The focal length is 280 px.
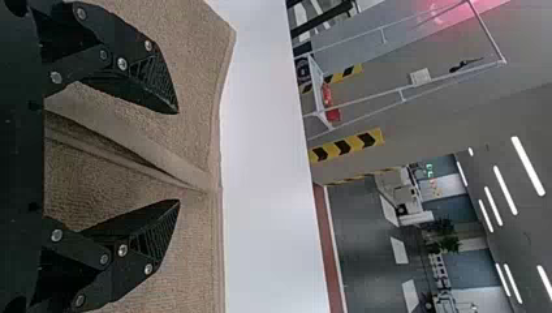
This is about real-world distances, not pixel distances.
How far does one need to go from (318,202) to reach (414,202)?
6402 millimetres

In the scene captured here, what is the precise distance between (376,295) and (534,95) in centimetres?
317.9

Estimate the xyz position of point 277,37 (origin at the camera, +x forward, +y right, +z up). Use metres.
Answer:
(0.568, -0.005, 0.238)

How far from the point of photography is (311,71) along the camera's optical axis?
6.914ft

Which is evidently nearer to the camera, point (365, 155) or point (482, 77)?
point (482, 77)

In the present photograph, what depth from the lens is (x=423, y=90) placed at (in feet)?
6.54

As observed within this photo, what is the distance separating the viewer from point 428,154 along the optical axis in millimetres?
2447

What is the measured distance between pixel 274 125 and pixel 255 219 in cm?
16.5

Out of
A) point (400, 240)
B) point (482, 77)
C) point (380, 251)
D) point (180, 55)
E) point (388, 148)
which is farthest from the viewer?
point (400, 240)

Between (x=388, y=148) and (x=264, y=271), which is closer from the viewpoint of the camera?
(x=264, y=271)

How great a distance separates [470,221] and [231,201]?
13.51 m

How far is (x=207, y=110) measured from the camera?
30.1 centimetres

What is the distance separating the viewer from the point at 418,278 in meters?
7.87

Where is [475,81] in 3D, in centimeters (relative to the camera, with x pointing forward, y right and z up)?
(183.2, 127.9, 48.2)

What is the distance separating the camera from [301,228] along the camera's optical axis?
420mm

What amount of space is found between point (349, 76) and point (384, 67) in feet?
0.92

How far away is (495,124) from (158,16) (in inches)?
96.76

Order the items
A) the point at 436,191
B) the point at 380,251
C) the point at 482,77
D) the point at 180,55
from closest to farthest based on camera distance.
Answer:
the point at 180,55
the point at 482,77
the point at 380,251
the point at 436,191

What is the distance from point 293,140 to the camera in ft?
1.60

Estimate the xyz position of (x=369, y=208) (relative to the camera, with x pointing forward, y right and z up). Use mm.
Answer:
(5093, 1602, -950)

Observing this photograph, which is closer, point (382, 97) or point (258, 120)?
point (258, 120)

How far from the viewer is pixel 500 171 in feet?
21.86

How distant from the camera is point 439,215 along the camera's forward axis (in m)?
11.68
